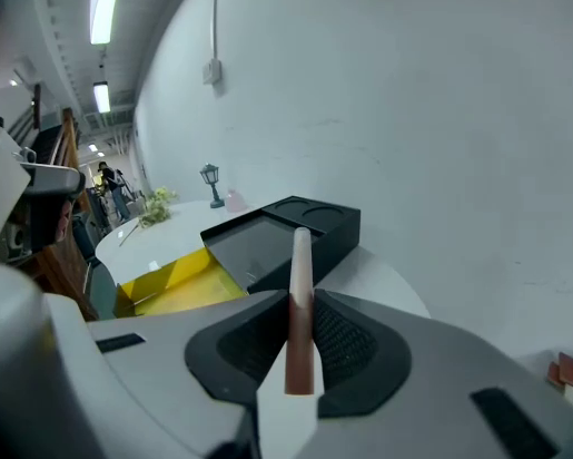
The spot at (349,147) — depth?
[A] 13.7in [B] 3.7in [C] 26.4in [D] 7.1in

[A] 13.7in

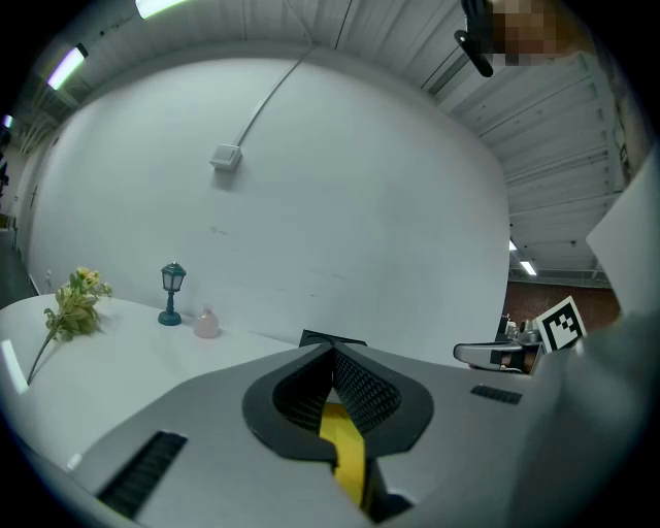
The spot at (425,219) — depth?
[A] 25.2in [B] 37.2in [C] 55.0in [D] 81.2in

[A] 25.2in

